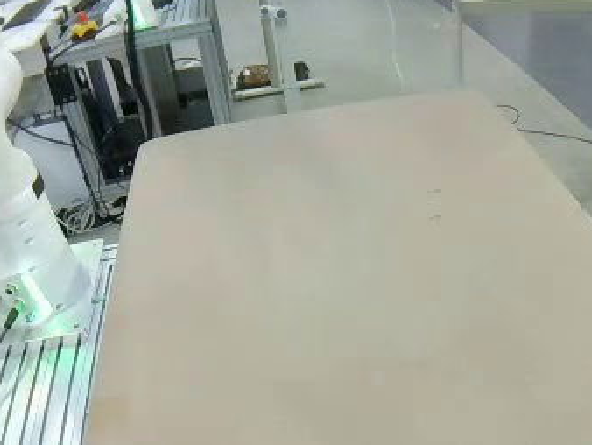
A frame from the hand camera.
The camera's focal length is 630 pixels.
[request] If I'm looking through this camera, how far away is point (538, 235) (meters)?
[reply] 0.724
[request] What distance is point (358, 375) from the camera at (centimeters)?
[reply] 58.3
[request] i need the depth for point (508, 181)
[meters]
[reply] 0.828
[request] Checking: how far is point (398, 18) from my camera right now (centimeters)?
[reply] 435.8
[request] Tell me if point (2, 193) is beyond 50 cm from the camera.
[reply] yep
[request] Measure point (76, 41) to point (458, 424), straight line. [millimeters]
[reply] 2156
